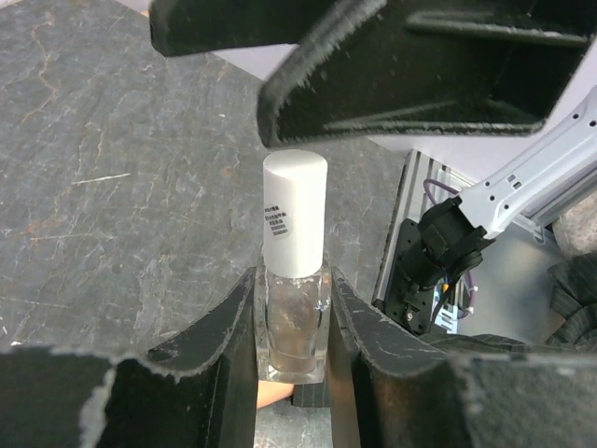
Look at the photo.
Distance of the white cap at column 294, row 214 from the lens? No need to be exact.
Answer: 0.10 meters
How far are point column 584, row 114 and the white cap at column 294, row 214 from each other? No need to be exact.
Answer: 0.45 meters
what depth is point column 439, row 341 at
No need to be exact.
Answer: 0.51 meters
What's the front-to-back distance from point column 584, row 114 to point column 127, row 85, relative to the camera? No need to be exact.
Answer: 0.21 meters
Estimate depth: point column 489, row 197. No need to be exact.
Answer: 0.47 meters
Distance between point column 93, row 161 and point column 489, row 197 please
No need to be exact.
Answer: 0.50 meters
